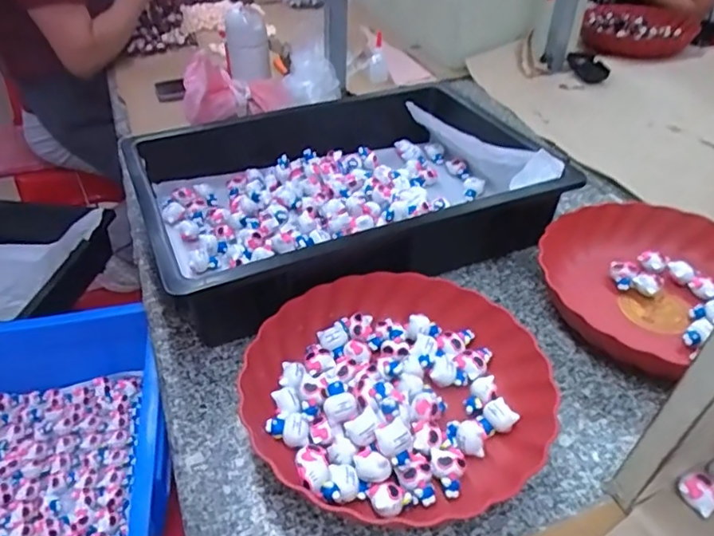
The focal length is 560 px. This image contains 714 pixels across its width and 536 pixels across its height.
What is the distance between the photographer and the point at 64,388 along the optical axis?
76.9cm

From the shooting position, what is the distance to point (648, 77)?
97.5cm

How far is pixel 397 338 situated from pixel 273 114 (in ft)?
1.238

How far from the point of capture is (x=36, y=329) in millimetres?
724

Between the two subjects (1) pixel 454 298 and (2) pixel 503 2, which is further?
(2) pixel 503 2

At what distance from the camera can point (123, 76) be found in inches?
42.80

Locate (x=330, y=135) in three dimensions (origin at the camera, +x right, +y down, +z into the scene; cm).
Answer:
(-3.7, -18.4, 77.1)

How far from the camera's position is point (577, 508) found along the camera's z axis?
411 mm

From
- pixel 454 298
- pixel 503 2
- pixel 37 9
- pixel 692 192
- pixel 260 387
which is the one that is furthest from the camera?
pixel 37 9

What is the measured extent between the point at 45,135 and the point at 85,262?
427mm

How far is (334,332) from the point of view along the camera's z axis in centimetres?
52.0

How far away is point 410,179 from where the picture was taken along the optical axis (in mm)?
729

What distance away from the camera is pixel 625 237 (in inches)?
25.01

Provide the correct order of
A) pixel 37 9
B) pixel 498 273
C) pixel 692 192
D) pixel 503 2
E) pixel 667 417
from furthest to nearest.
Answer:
pixel 37 9 > pixel 503 2 > pixel 692 192 > pixel 498 273 > pixel 667 417

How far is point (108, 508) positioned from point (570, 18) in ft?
3.506

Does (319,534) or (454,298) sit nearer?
(319,534)

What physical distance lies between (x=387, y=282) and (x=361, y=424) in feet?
0.526

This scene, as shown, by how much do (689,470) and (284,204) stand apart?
1.540 feet

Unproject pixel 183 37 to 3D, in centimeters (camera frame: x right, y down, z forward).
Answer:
(-38.3, -50.8, 122.7)

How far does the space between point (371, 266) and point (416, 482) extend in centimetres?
20.9

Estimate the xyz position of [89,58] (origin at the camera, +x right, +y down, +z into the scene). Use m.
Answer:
(-0.597, -0.467, 1.240)

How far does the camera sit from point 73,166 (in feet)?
4.270

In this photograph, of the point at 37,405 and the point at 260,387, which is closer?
the point at 260,387
